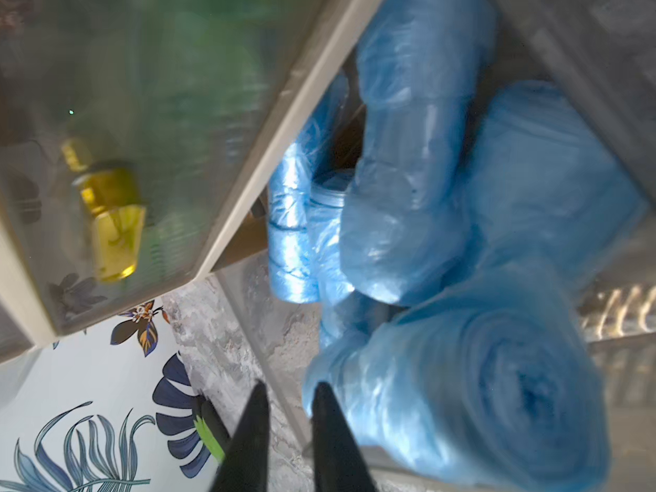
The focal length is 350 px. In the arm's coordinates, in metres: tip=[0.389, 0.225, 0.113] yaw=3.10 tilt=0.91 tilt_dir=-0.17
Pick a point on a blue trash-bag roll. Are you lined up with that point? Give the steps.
Blue trash-bag roll: pixel (427, 42)
Where the gripper would land if lowered straight down: (357, 362)
Error right in the image ≈ -0.005 m (measured in the arm's xy plane; from this camera angle, the point appears right of the landing spot)
Error up in the image ≈ 0.085 m
Image right, in the arm's axes = (cos(yaw), sin(yaw)) = (cos(3.10), sin(3.10)) = (-0.999, 0.042)
Image up, in the arm's axes = (-sin(yaw), cos(yaw)) = (-0.042, -0.999)
Move = error right · image right + error up · image up = -0.005 · (-0.999, 0.042) + 0.085 · (-0.042, -0.999) = (0.001, -0.085) m
New position = tip + move = (0.389, 0.225) + (0.001, -0.085) = (0.390, 0.140) m
Distance to move = √(0.001² + (-0.085)²) = 0.085 m
Lined up (within 0.02 m)? 0.085 ≥ 0.02, so no
